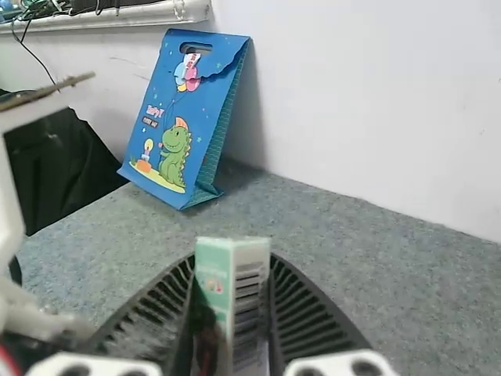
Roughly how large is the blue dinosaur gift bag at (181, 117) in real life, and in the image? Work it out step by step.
True size ≈ 27.8 cm
Opposite edges: (166, 203), (197, 31)
Apparent size = √((197 - 166)² + (203 - 31)²) = 175 px
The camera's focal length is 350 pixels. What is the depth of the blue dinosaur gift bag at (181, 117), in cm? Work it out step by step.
Distance = focal length · true size / apparent size = 350 · 27.8 / 175 = 55.6 cm
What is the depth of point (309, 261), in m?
0.422
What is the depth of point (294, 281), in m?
0.109
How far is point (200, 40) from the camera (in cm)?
55.6
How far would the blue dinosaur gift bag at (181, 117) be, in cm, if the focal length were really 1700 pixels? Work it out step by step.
Distance = focal length · true size / apparent size = 1700 · 27.8 / 175 = 270.1 cm
